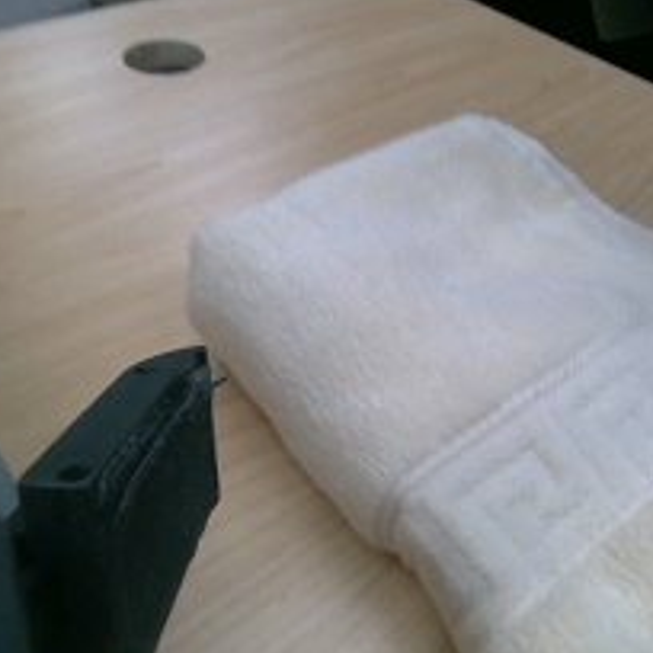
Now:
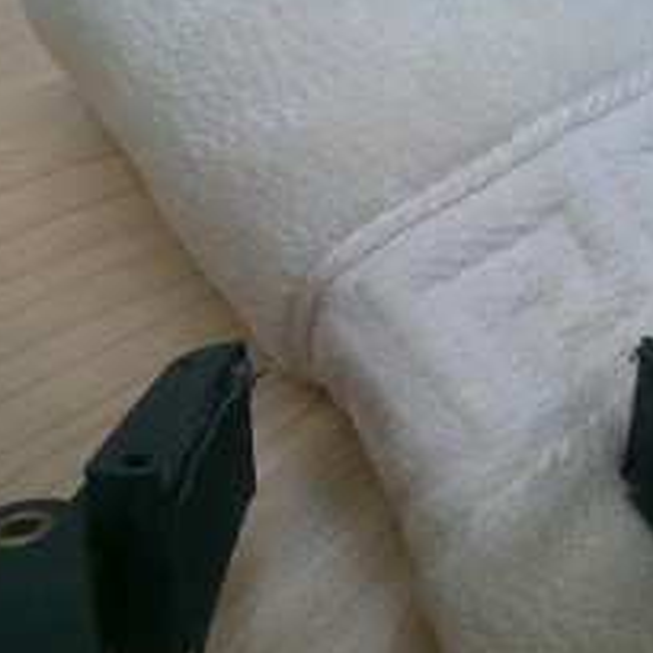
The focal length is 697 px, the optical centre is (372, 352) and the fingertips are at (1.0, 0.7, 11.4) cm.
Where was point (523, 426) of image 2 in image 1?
[520, 575]
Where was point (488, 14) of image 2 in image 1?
[482, 330]
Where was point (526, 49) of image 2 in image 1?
[505, 353]
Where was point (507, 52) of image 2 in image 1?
[494, 356]
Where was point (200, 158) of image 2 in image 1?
[320, 423]
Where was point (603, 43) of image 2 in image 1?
[550, 344]
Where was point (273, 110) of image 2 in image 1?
[364, 397]
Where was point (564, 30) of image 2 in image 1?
[527, 337]
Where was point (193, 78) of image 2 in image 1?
[314, 376]
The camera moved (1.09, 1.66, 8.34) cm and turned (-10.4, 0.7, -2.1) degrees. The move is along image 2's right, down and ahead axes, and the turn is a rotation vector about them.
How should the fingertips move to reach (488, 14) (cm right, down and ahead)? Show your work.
Same point in image 1: (482, 330)
Lens distortion: small
With the camera's turn undone = (482, 330) rotated by (10.4, -0.7, 2.1) degrees = (479, 205)
Disparity in y = 205 − 14 = 191 px
Pixels from centre = 205 − 352 = -147 px
Depth = (focal length × move down − pixels from centre × move ahead) ÷ disparity = (697 × 1.66 − (-147) × 8.34) ÷ 191 = (1157.02 − (-1225.98)) ÷ 191 = 2383 ÷ 191 = 12.5 cm
Right of the camera = (x − centre x) × depth ÷ focal length = (488 − 372) × 12.5 ÷ 697 = 2.1 cm
Down from the camera = (y − centre y) × depth ÷ focal length = (14 − 352) × 12.5 ÷ 697 = -6.1 cm
Offset = (right, down, depth) − fingertips = (2.1, -6.1, 12.5) − (1.0, 0.7, 11.4) = (1.1, -6.8, 1.1) cm
Would closing now pinch that exact spot? no
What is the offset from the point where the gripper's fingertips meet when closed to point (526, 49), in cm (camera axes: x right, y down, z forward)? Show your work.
Same point in image 1: (505, 353)
Lens distortion: small
With the camera's turn undone = (505, 353) rotated by (10.4, -0.7, 2.1) degrees = (500, 230)
Disparity in y = 230 − 49 = 181 px
Pixels from centre = 230 − 352 = -122 px
Depth = (focal length × move down − pixels from centre × move ahead) ÷ disparity = (697 × 1.66 − (-122) × 8.34) ÷ 181 = (1157.02 − (-1017.48)) ÷ 181 = 2174.5 ÷ 181 = 12.0 cm
Right of the camera = (x − centre x) × depth ÷ focal length = (526 − 372) × 12.0 ÷ 697 = 2.7 cm
Down from the camera = (y − centre y) × depth ÷ focal length = (49 − 352) × 12.0 ÷ 697 = -5.2 cm
Offset = (right, down, depth) − fingertips = (2.7, -5.2, 12.0) − (1.0, 0.7, 11.4) = (1.7, -5.9, 0.6) cm
Would closing now pinch that exact spot? no
